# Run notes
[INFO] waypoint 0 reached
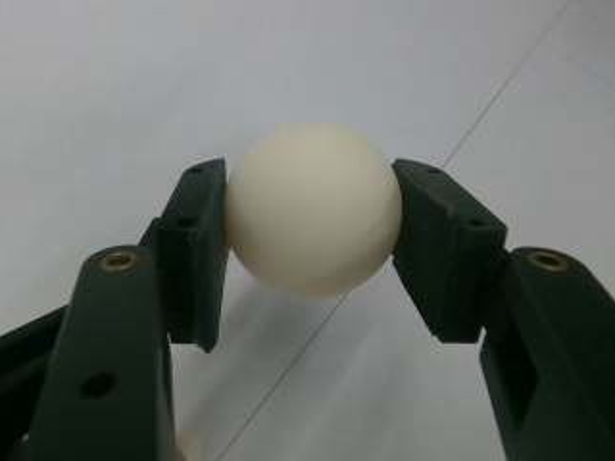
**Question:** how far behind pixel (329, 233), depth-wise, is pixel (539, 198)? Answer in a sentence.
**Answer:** It's 7.9 centimetres farther away.

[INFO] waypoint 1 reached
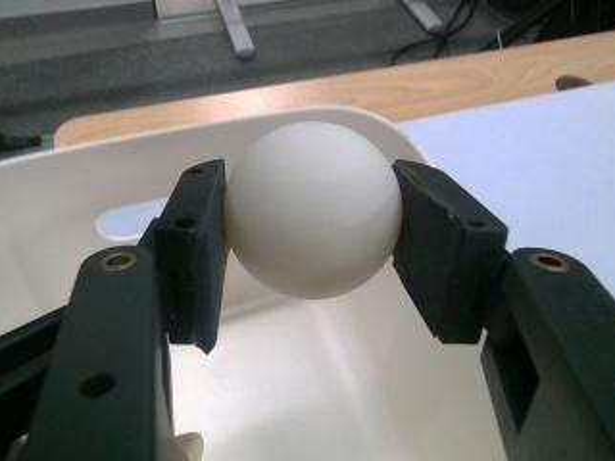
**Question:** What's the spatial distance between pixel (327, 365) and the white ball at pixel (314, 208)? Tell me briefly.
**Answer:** Around 18.2 centimetres.

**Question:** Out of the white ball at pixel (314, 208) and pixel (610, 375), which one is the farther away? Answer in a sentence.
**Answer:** The white ball at pixel (314, 208) is farther.

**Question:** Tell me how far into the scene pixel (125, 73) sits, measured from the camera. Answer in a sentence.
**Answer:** The depth is 144.3 centimetres.

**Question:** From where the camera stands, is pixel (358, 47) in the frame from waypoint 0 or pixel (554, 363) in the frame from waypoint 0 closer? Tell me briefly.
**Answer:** Looks like pixel (554, 363) in the frame from waypoint 0.

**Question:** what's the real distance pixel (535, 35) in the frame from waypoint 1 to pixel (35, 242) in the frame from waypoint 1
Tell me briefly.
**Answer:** Somewhere around 184.1 centimetres.

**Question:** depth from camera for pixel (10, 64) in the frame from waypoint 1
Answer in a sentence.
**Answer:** Pixel (10, 64) in the frame from waypoint 1 sits about 140.7 centimetres away.

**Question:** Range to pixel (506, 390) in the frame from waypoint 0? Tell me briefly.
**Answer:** Estimated at 7.4 centimetres.

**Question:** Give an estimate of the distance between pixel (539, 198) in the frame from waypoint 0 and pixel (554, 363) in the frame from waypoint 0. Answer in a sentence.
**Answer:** The distance is about 13.5 centimetres.

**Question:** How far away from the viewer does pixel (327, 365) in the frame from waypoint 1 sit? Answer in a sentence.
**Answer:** Pixel (327, 365) in the frame from waypoint 1 sits about 25.8 centimetres away.

